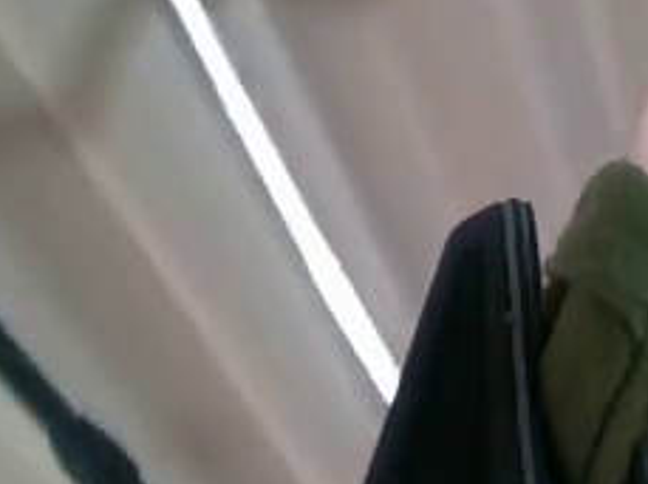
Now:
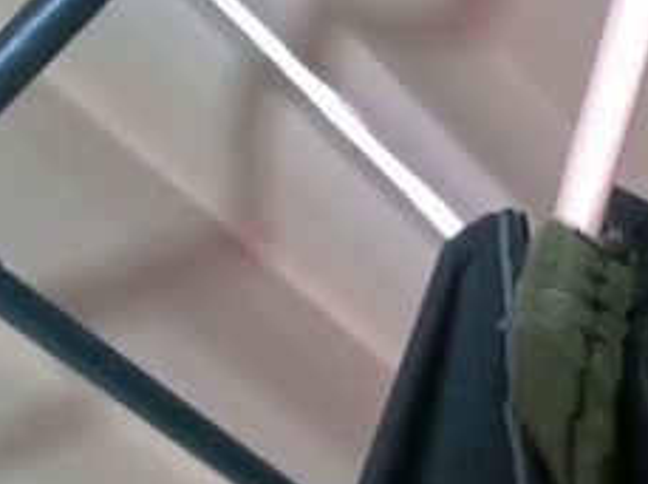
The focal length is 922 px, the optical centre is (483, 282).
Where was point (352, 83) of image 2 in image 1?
[227, 13]
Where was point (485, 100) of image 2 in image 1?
[348, 71]
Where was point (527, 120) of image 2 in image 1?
[381, 102]
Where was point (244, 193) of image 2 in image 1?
[79, 82]
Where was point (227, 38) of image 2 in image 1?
out of view
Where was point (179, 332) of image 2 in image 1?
out of view
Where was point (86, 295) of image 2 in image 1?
out of view
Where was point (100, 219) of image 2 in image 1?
out of view
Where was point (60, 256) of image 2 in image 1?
out of view
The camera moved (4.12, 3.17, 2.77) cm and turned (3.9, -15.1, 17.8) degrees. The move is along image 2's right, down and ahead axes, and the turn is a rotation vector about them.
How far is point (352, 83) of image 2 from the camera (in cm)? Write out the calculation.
In image 1: (227, 13)
Lens distortion: small
Without the rotation = (227, 13) rotated by (-3.9, 15.1, -17.8) degrees = (419, 139)
Disparity in x = 419 - 352 = 67 px
Pixels from centre = 419 - 483 = -64 px
Depth = (focal length * move right - pixels from centre * move ahead) / disparity = (922 * 4.12 - (-64) * 2.77) / 67 = (3798.64 - (-177.28)) / 67 = 3975.92 / 67 = 59.3 cm
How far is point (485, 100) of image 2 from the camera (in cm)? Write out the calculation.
In image 1: (348, 71)
Lens distortion: small
Without the rotation = (348, 71) rotated by (-3.9, 15.1, -17.8) degrees = (542, 150)
Disparity in x = 542 - 485 = 57 px
Pixels from centre = 542 - 483 = 59 px
Depth = (focal length * move right - pixels from centre * move ahead) / disparity = (922 * 4.12 - 59 * 2.77) / 57 = (3798.64 - 163.43) / 57 = 3635.21 / 57 = 63.8 cm
